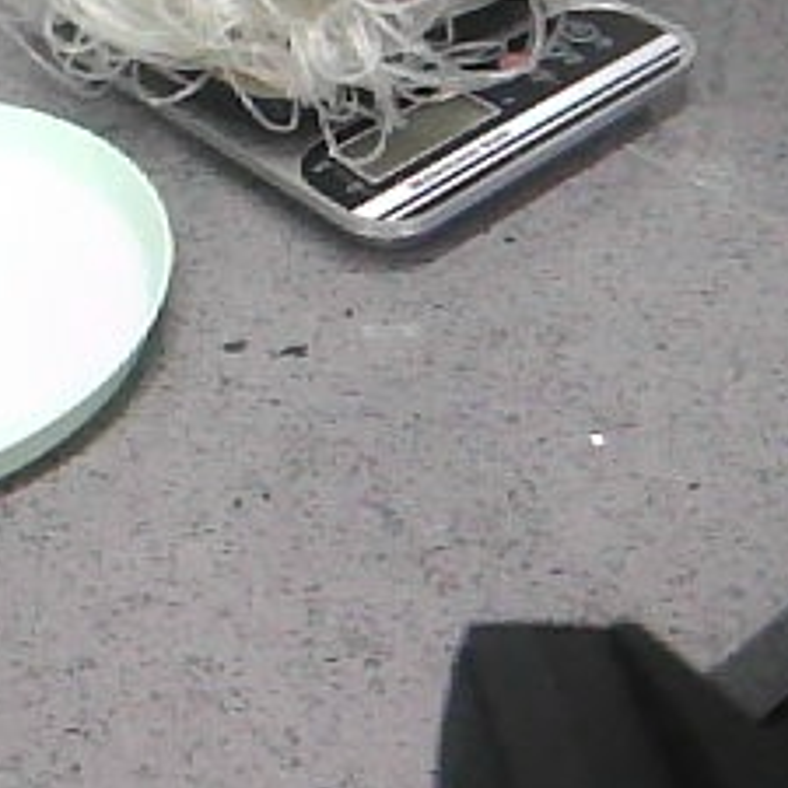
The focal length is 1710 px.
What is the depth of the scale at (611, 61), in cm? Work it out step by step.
Physical span ≈ 14.3 cm
Opposite edges: (256, 176), (681, 85)
Apparent span = √((681 − 256)² + (176 − 85)²) = 435 px
Depth = focal length × physical span ÷ apparent span = 1710 × 14.3 ÷ 435 = 56.2 cm
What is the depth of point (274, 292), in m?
0.50
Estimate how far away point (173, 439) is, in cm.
45.8
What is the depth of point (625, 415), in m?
0.46
